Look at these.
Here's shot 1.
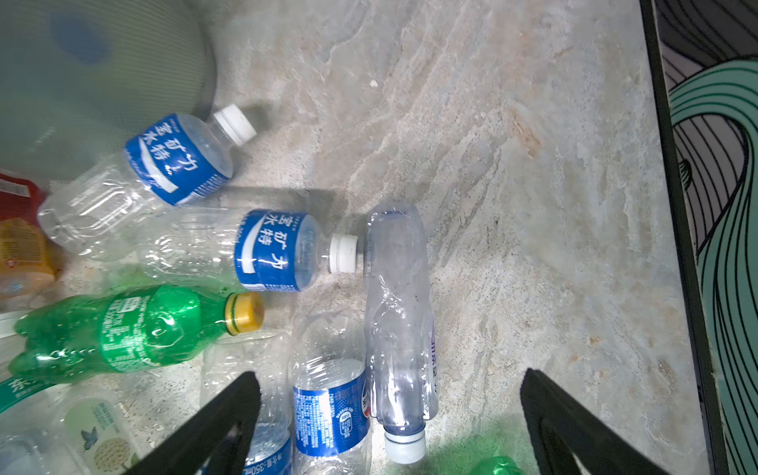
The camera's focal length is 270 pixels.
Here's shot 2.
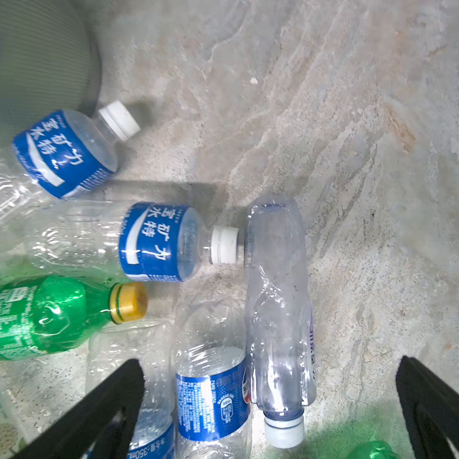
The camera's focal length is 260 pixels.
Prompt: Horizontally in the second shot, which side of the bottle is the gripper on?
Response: right

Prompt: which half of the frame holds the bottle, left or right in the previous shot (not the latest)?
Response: left

